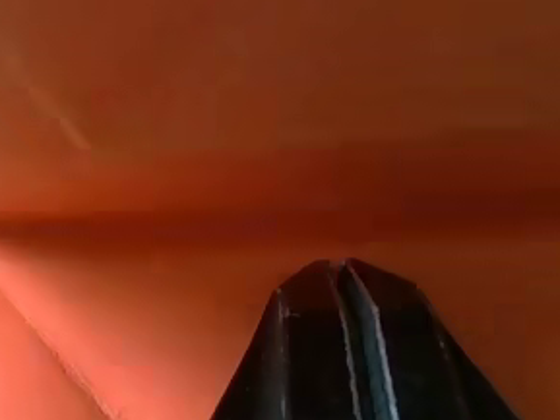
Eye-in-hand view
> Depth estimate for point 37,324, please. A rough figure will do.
The estimated depth of point 37,324 from the camera is 11 cm.
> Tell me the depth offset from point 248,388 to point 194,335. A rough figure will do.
The additional distance from the camera to point 194,335, beyond point 248,388, is 3 cm.
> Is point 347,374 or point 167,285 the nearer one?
Weighing point 347,374 against point 167,285 for camera distance, the nearer is point 347,374.
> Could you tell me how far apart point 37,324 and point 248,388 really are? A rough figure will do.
The vector from point 37,324 to point 248,388 has a length of 5 cm.
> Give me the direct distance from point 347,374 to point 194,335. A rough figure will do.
Point 347,374 and point 194,335 are 4 cm apart.
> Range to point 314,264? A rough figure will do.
The range from the camera to point 314,264 is 8 cm.
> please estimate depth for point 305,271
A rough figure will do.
Relative to the camera, point 305,271 sits at a depth of 8 cm.
